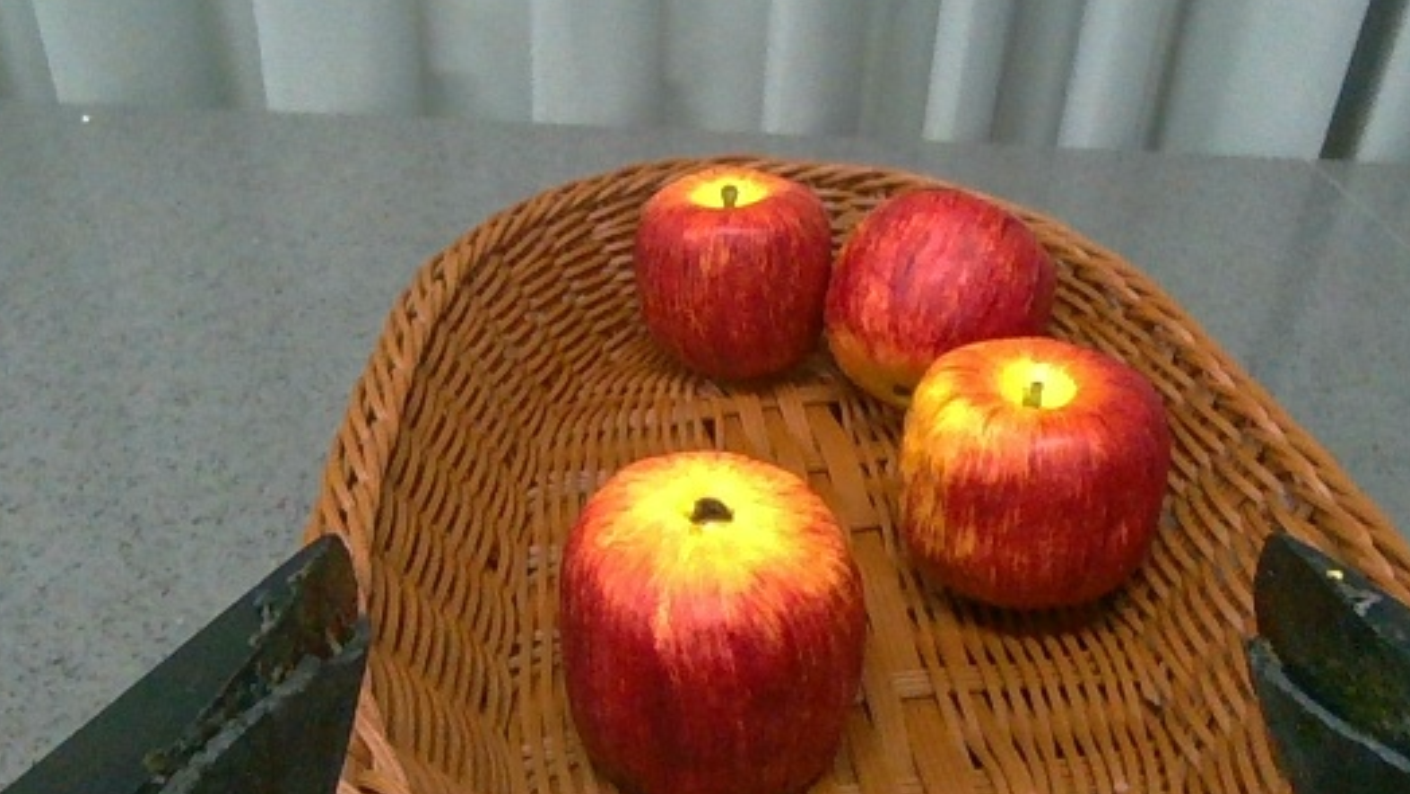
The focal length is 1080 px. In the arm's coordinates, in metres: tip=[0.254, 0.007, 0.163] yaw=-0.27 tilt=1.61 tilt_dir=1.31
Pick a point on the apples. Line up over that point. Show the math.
Apples: pixel (714, 628)
Going straight down, the gripper lands: below the picture
Offset right in the picture ≈ -0.002 m
Offset up in the picture ≈ 0.077 m
Picture right, in the arm's axes = (cos(yaw), sin(yaw)) = (cos(-0.27), sin(-0.27)) = (0.964, -0.267)
Picture up, in the arm's axes = (-sin(yaw), cos(yaw)) = (0.267, 0.964)
Move = offset right · picture right + offset up · picture up = -0.002 · (0.964, -0.267) + 0.077 · (0.267, 0.964) = (0.019, 0.075) m
Goal = tip + move = (0.254, 0.007) + (0.019, 0.075) = (0.273, 0.082) m
Distance to move = √(0.019² + 0.075²) = 0.077 m
Already lined up (within 0.02 m)? 0.077 ≥ 0.02, so no
